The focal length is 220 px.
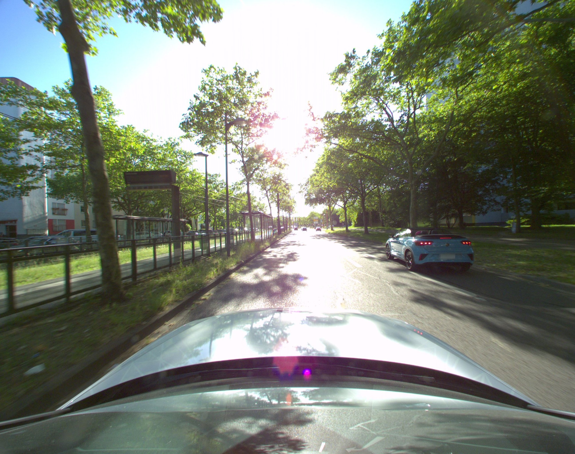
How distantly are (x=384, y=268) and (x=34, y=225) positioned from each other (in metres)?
44.1

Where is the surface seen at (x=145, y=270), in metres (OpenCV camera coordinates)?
(-3.72, 1.12, 5.49)

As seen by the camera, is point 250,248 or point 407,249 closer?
point 407,249

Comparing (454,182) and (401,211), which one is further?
(401,211)

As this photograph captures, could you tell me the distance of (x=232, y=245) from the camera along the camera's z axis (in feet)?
40.7

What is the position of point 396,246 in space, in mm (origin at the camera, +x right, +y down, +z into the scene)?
(4307, 848, 8824)

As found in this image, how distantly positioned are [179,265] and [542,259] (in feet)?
41.1

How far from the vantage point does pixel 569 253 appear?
8.29m

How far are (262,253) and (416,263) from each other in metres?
7.79

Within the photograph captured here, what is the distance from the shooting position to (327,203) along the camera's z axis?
173ft

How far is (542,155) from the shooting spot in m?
14.8

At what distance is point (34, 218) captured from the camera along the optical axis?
96.0ft

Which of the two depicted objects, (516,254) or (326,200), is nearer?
(516,254)

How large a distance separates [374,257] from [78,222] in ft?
175

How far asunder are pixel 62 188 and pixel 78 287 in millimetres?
29424

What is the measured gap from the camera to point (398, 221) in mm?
40557

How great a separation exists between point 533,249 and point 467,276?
6588 mm

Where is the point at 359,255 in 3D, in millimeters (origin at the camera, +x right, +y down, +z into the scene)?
(3495, 1521, 11011)

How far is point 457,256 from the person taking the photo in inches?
248

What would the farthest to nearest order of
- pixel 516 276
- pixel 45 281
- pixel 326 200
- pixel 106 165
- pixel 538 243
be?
pixel 326 200 → pixel 538 243 → pixel 516 276 → pixel 45 281 → pixel 106 165

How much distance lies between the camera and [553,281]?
17.1 ft

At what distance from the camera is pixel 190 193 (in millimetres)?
40450

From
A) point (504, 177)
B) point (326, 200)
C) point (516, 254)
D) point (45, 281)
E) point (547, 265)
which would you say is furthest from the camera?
point (326, 200)
